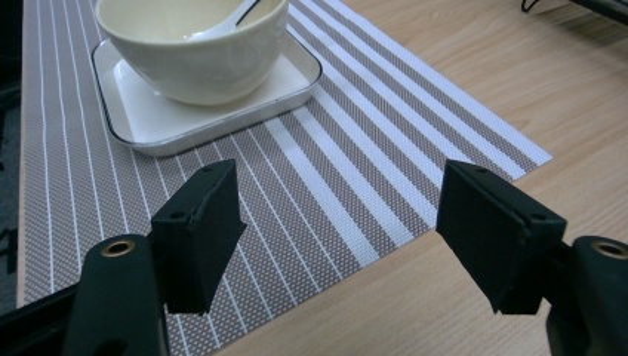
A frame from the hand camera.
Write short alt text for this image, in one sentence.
A cream bowl on a white tray on a striped mat, seen between black gripper fingers.
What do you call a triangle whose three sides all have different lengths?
A scalene triangle
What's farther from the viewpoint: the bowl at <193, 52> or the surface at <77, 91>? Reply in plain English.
the surface at <77, 91>
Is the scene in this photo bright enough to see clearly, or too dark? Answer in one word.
Bright
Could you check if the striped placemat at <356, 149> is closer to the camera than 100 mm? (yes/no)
No.
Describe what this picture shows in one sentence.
A robot gripper's two black fingers reach over a wooden table, where a cream bowl with a utensil in it sits on a white tray with a dark rim, on a striped placemat.
